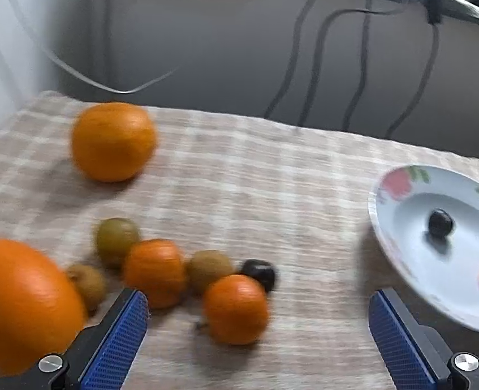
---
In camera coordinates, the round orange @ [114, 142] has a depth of 24.3 centimetres.
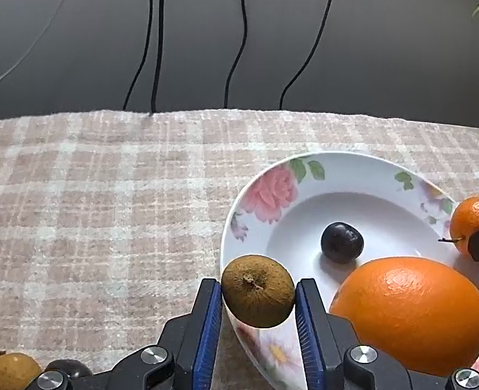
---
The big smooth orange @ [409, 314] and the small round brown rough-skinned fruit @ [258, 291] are 5.9 centimetres apart.
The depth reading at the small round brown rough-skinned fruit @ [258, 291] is 11.2 centimetres.
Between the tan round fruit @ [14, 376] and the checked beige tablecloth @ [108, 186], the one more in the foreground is the tan round fruit.
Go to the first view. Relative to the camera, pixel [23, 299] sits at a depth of 12.4 centimetres.
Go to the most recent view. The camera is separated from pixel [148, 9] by 34.1 centimetres.
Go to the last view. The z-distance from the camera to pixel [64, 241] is 18.6 centimetres.
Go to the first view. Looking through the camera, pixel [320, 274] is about 22.4 centimetres away.
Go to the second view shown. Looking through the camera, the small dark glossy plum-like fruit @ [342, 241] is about 18.7 centimetres away.
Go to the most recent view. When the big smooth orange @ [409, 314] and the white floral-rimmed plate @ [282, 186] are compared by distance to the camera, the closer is the big smooth orange.
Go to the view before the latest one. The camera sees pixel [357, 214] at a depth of 27.5 centimetres.
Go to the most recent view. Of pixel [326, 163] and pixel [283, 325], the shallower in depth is pixel [283, 325].
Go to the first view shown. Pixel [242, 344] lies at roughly 17.7 centimetres from the camera.
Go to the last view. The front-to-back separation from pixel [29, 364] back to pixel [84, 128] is 13.3 centimetres.
